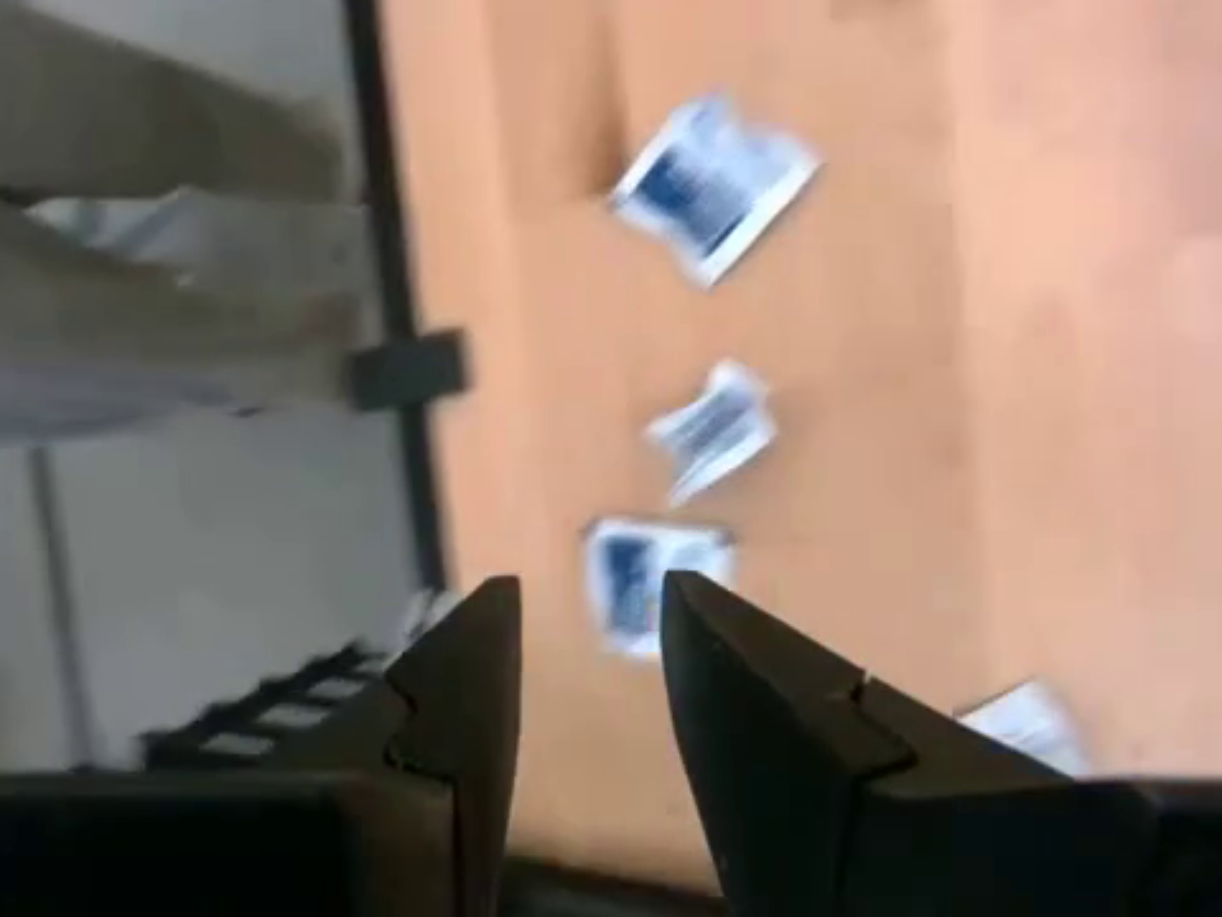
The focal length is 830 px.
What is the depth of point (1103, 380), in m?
0.213
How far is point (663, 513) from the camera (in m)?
0.280
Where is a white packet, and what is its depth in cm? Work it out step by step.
Position in the image: (716, 177)
Edges: (660, 136), (764, 225)
Size in pixels = √((764 − 660)² + (225 − 136)²) = 137 px
Real size ≈ 4.5 cm
Depth = focal length × real size ÷ size in pixels = 830 × 4.5 ÷ 137 = 27.3 cm
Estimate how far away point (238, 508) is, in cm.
147.7
